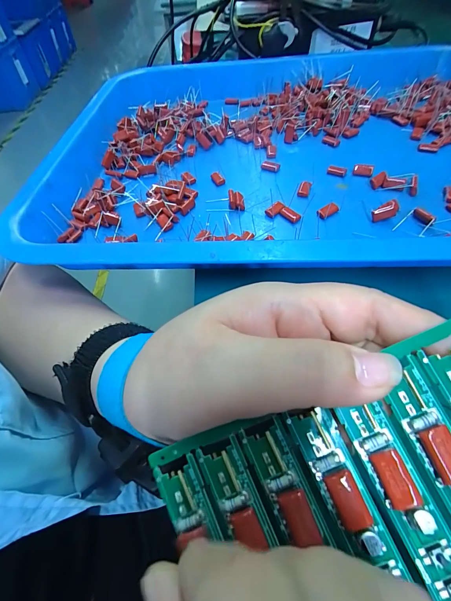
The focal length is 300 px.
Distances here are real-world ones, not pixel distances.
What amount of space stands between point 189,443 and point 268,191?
0.212 m

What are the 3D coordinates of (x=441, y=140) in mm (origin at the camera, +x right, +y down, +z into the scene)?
(200, -148, 282)

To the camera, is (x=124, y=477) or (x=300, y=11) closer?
(x=124, y=477)

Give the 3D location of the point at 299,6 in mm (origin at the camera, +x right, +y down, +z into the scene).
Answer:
(89, -353, 366)

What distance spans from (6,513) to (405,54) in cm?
52.5

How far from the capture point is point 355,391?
9.3 cm

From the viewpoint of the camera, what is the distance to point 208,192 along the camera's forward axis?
0.876 feet

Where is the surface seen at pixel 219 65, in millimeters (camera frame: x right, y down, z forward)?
(-7, -287, 372)

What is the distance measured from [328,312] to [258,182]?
19.4 centimetres

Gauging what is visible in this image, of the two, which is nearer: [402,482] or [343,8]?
[402,482]

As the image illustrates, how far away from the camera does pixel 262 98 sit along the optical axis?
0.369 metres

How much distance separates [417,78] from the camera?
0.344m

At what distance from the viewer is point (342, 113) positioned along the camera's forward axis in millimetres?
306

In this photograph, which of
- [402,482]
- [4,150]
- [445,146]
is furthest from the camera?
[4,150]

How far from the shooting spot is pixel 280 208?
24.2 centimetres

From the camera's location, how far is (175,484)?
0.107 m

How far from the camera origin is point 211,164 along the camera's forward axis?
0.965ft

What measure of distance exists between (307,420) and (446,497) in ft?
0.152

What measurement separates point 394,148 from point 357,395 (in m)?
0.289

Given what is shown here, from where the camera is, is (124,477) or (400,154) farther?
(400,154)

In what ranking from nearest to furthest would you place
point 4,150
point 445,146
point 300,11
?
1. point 445,146
2. point 300,11
3. point 4,150

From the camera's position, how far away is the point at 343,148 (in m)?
0.287

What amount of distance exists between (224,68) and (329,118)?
0.157 m
